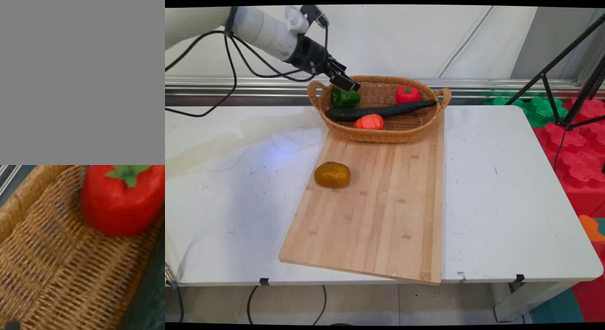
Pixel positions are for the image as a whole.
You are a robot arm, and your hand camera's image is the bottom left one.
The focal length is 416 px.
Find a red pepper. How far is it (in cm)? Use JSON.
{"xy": [123, 188], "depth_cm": 33.0}
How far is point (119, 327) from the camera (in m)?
0.307
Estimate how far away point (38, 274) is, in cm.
36.2
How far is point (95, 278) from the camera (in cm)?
36.3
